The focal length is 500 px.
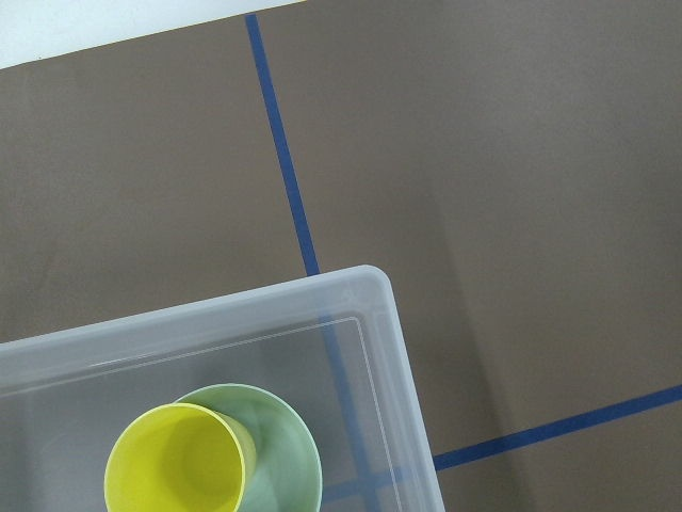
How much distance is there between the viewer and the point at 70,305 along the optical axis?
0.378 meters

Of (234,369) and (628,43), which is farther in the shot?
(628,43)

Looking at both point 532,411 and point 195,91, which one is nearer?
point 532,411

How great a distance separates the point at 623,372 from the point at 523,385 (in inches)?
2.96

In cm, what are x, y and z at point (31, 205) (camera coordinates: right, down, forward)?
(-24.9, -4.3, 39.8)

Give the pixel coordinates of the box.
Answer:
(400, 353)

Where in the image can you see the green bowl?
[288,448]

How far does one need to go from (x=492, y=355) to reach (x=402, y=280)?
8.7cm

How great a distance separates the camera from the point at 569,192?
398 mm

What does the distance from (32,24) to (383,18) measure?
0.315 metres

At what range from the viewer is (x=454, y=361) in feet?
1.202

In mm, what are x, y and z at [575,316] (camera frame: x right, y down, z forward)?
(177, 43, 374)

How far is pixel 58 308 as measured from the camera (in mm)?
378

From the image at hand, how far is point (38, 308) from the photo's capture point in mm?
378

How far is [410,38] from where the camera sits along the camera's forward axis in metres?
0.433

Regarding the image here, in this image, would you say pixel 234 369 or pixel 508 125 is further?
pixel 508 125

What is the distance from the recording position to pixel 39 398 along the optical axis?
361 mm

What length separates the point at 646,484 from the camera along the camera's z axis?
0.345 meters

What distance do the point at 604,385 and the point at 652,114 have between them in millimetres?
231
